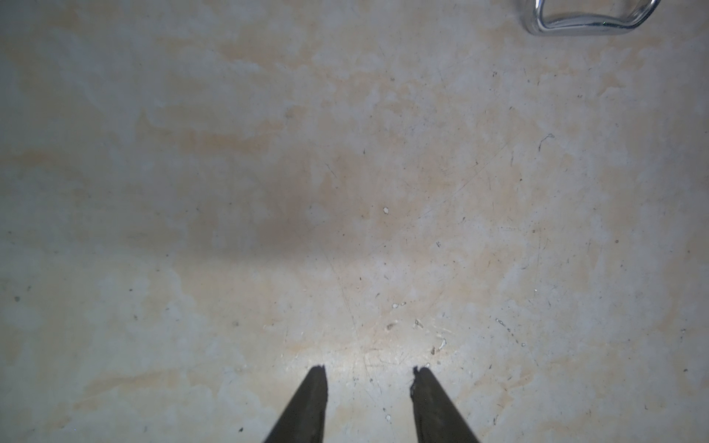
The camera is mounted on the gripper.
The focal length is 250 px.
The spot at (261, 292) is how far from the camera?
15.9 cm
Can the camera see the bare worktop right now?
yes
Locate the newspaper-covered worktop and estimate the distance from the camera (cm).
No newspaper-covered worktop in view, so I can't say.
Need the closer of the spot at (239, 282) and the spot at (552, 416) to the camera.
the spot at (239, 282)
